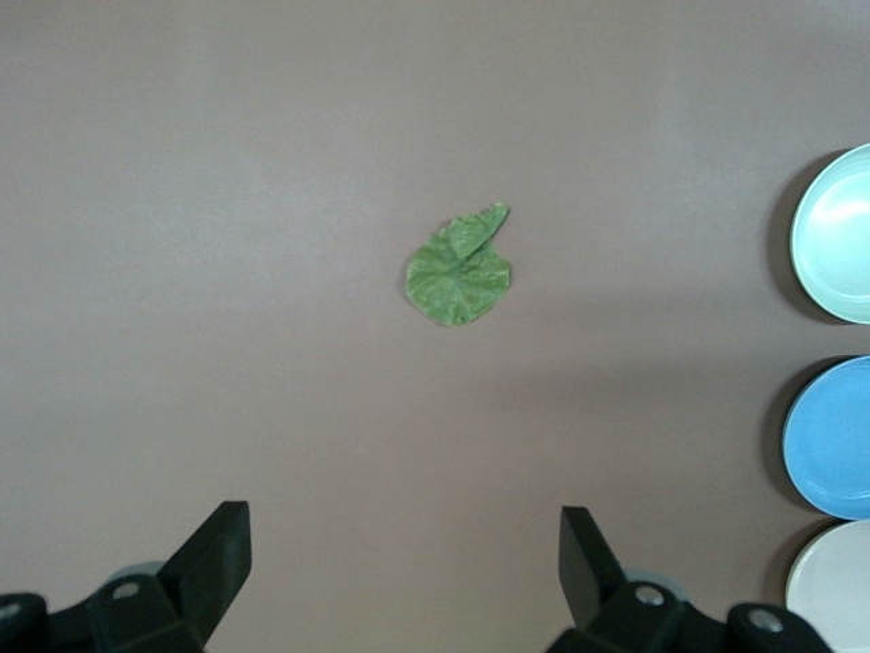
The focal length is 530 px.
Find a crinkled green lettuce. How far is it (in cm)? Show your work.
Position in the image: (460, 270)
Edges: (436, 231), (500, 295)
Size in the image = sqrt((500 - 436)**2 + (295 - 231)**2) = 91 px
Real size ~ 10.1 cm
Distance = focal length * real size / size in the image = 530 * 10.1 / 91 = 58.8 cm
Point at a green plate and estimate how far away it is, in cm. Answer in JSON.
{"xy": [840, 234], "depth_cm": 59.1}
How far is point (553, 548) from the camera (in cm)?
64.2
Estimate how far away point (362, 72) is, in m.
0.572
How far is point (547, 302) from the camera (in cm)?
60.5
